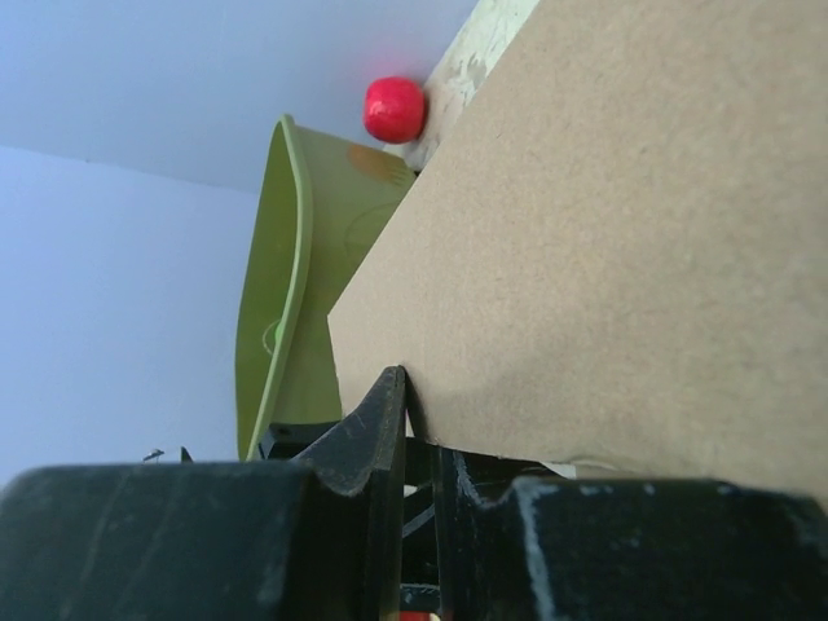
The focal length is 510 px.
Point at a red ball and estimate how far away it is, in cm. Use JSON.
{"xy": [395, 100], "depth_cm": 57.9}
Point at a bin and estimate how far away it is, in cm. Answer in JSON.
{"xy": [331, 190], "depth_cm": 44.4}
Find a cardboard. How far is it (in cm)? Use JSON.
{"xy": [593, 285], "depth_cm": 7.9}
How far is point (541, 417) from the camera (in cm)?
8.9
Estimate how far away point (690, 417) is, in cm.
6.4
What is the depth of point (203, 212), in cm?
78.9
